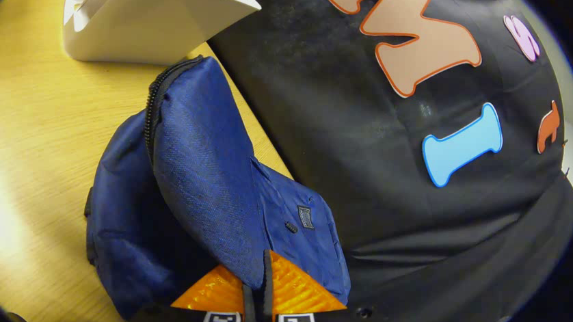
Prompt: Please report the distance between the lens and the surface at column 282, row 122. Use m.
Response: The camera is 0.556 m from the surface at column 282, row 122.

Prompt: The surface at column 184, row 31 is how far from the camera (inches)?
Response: It's roughly 9.2 in from the lens.

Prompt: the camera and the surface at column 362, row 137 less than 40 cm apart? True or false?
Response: false

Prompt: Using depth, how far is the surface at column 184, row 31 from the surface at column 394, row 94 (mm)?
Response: Approximately 457 mm.

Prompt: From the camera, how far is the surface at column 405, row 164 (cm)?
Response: The surface at column 405, row 164 sits about 52.4 cm away.

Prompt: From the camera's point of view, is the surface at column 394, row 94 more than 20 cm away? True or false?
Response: true

